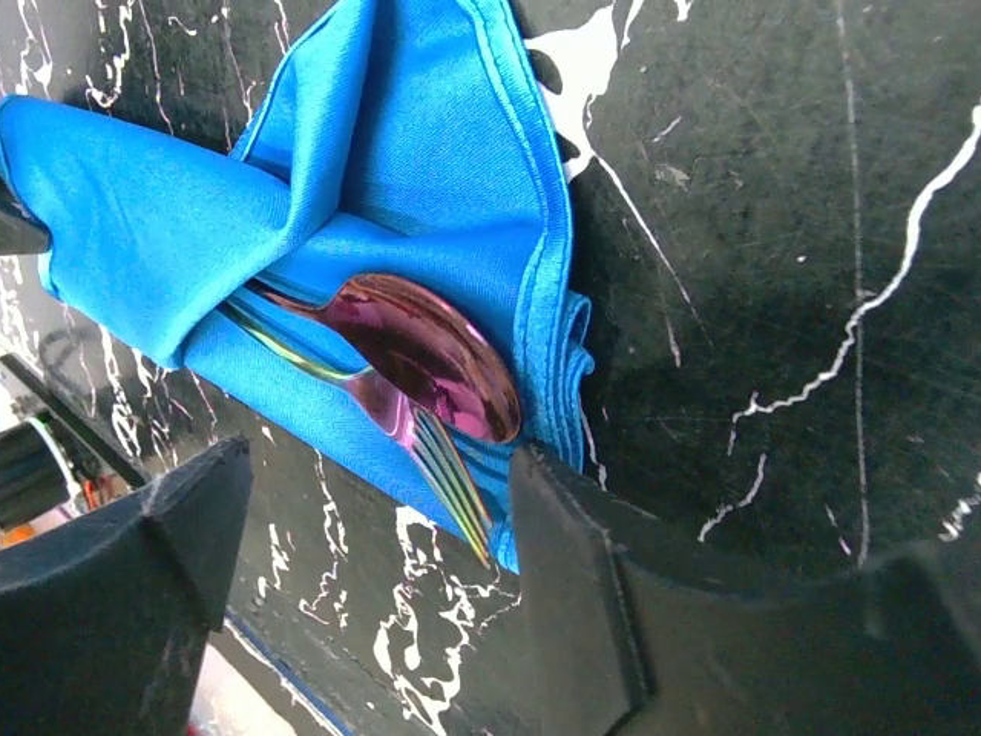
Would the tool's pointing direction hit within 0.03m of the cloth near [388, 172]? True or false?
False
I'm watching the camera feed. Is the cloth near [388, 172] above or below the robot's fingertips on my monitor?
Above
